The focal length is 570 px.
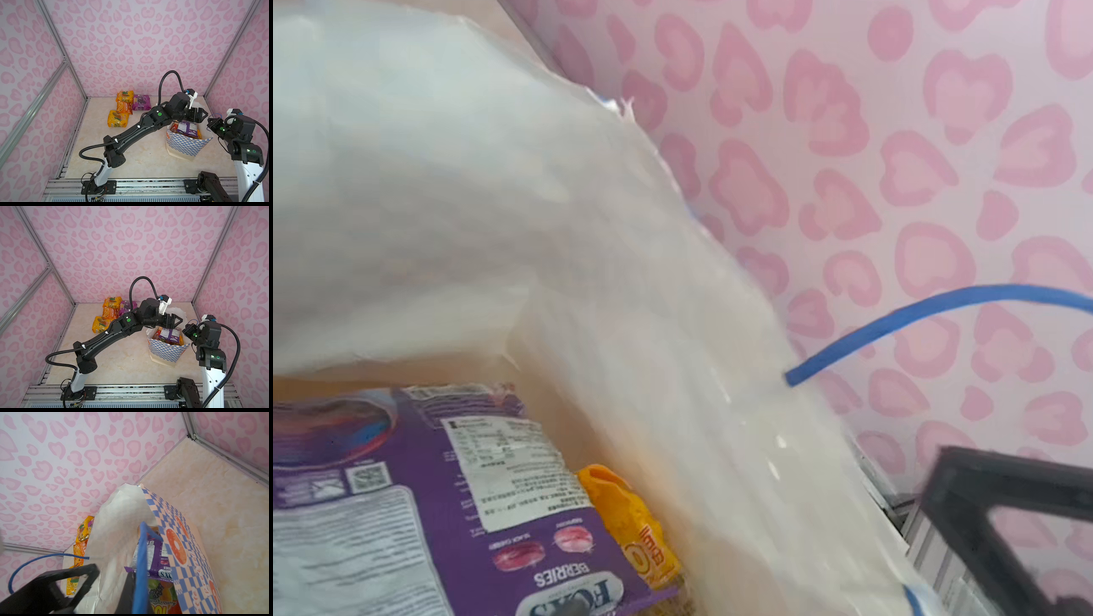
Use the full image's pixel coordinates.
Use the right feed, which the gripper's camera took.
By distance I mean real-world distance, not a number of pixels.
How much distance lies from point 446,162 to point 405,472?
12.1 centimetres

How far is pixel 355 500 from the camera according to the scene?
249mm

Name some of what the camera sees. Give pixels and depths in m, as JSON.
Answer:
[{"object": "purple packet", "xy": [381, 544], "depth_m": 0.241}]

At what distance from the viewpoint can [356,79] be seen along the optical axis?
17.3cm

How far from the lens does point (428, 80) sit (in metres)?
0.18

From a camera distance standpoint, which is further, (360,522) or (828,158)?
(828,158)

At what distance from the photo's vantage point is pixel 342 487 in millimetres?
252

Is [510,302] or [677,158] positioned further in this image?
[677,158]

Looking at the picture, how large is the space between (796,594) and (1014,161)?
12.29 inches

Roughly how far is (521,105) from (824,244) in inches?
14.46

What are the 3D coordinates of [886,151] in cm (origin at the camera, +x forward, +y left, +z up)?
(42.9, -16.4, 11.8)

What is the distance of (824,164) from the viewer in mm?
475

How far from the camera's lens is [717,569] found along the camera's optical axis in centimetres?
27.6

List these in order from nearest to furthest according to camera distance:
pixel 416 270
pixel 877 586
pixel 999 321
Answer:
pixel 877 586 → pixel 416 270 → pixel 999 321

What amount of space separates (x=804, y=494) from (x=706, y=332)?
0.07m

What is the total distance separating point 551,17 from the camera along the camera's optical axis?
60.2 cm

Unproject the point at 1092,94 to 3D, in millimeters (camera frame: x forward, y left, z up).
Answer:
(315, -262, 130)

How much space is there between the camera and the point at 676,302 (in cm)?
22.2
